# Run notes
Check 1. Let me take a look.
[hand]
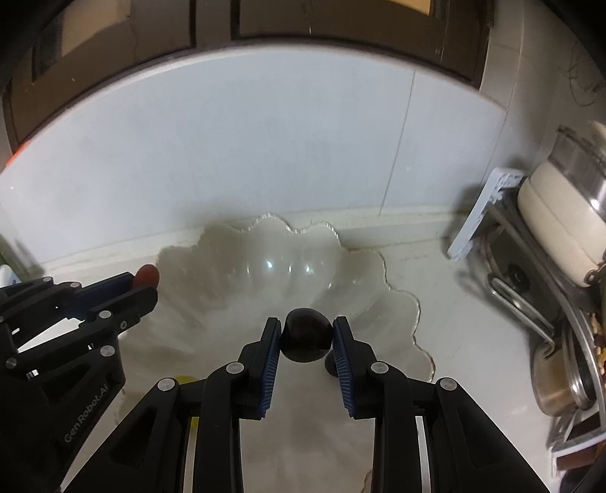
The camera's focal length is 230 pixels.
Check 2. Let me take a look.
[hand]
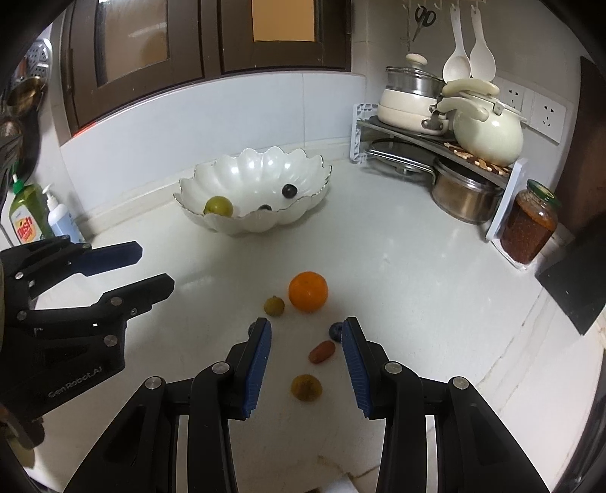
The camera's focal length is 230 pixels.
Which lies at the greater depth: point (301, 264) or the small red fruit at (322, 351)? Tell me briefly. That would be point (301, 264).
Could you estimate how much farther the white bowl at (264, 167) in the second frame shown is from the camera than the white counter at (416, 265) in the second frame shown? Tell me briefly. My estimate is 17.2 centimeters.
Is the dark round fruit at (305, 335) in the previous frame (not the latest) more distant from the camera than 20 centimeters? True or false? false
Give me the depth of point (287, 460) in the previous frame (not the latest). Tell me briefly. I'd estimate 14.6 centimeters.
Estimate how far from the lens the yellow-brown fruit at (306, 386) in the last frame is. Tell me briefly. I'd say 18.4 centimeters.
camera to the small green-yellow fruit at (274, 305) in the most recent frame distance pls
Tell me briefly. Maybe 25.1 centimeters.
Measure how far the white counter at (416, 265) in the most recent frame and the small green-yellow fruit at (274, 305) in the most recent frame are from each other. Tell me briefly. Straight line: 20.9 centimeters.
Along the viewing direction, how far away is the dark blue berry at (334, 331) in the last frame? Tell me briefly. Its depth is about 23.2 centimeters.
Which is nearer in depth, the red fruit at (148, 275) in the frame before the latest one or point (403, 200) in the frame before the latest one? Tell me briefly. the red fruit at (148, 275) in the frame before the latest one
